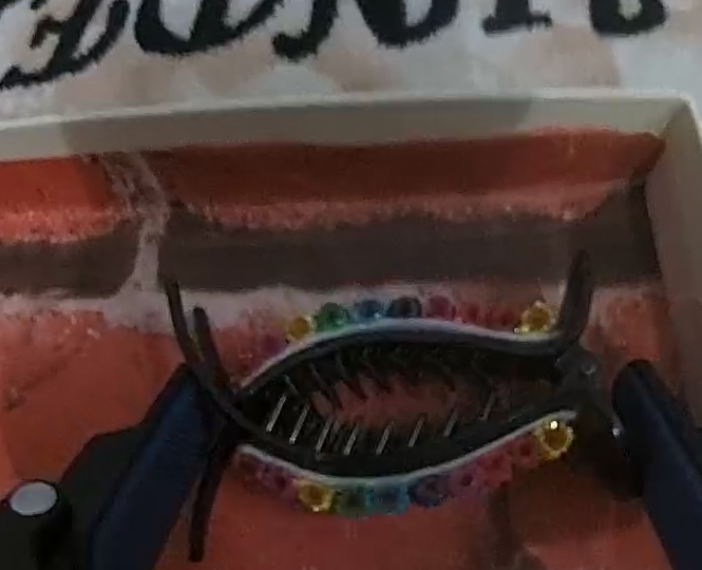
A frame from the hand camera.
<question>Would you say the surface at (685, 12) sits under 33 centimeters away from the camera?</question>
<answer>Yes.</answer>
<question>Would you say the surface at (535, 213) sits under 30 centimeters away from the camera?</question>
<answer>Yes.</answer>
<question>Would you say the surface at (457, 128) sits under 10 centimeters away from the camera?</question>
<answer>No.</answer>
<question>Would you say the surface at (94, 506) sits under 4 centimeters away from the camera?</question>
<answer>No.</answer>
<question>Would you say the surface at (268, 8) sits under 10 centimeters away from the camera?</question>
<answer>No.</answer>
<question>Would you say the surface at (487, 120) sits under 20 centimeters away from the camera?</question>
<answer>Yes.</answer>
